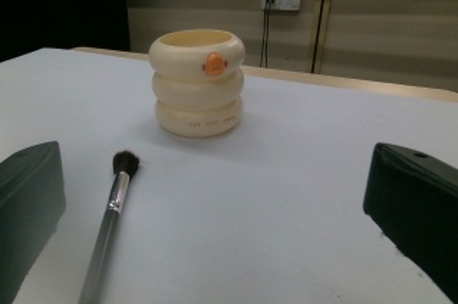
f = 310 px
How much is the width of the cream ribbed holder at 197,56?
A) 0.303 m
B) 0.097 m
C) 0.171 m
B)

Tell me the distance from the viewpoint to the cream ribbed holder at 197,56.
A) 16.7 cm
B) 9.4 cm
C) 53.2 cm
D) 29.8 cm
D)

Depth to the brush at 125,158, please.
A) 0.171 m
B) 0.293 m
B)

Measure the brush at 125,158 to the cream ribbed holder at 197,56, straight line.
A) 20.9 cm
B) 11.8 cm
B)

